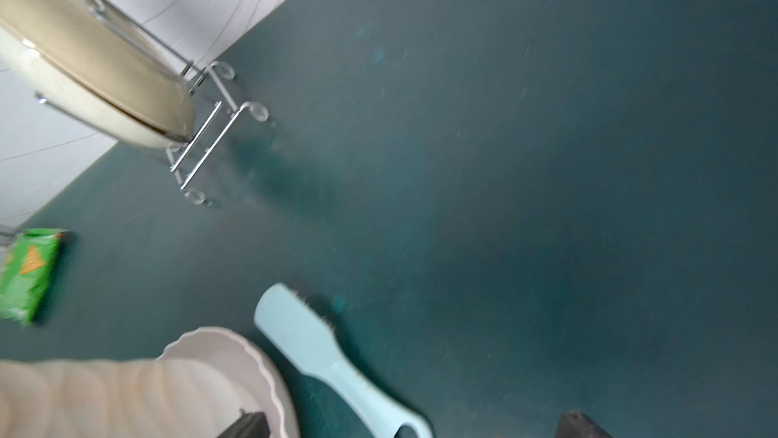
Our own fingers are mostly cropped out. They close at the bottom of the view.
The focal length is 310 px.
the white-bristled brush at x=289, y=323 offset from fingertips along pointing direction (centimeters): 13
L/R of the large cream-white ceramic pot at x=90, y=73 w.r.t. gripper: left
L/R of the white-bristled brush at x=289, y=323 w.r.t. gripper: left
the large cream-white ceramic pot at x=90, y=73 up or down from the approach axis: up
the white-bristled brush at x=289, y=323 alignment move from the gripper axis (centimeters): left 9, down 6
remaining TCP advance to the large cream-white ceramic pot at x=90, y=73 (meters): 0.19
